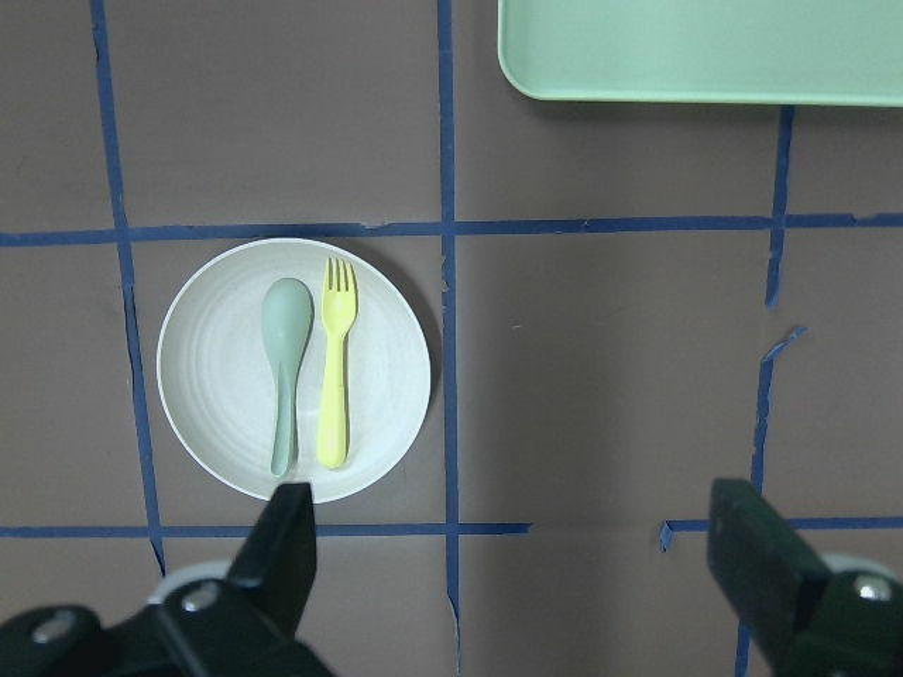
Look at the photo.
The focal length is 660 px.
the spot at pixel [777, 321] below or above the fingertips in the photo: Above.
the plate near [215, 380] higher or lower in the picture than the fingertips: Higher.
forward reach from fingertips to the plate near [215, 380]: 33.2cm.
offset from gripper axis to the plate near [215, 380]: 20.8cm to the left and 6.5cm down.
